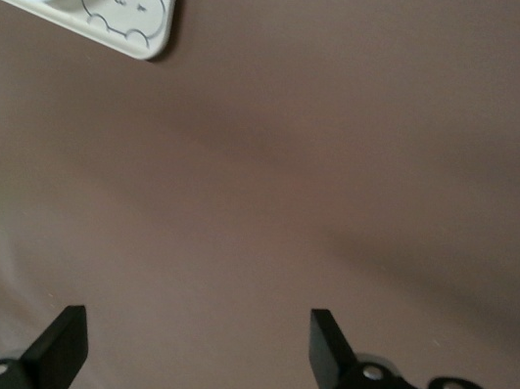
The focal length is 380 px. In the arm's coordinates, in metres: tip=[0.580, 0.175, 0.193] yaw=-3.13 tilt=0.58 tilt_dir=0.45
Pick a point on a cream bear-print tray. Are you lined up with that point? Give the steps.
Cream bear-print tray: at (118, 6)
Where the gripper would land: (329, 181)
Offset right in the picture ≈ -0.222 m
Offset up in the picture ≈ 0.147 m
Picture right, in the arm's axes = (cos(yaw), sin(yaw)) = (cos(-3.13), sin(-3.13)) = (-1.000, -0.012)
Picture up, in the arm's axes = (-sin(yaw), cos(yaw)) = (0.012, -1.000)
Move = offset right * picture right + offset up * picture up = -0.222 * (-1.000, -0.012) + 0.147 * (0.012, -1.000) = (0.224, -0.144) m
Goal = tip + move = (0.580, 0.175) + (0.224, -0.144) = (0.804, 0.031) m
Distance to move = sqrt(0.224^2 + (-0.144)^2) = 0.266 m
Lined up (within 0.02 m)? 0.266 >= 0.02, so no
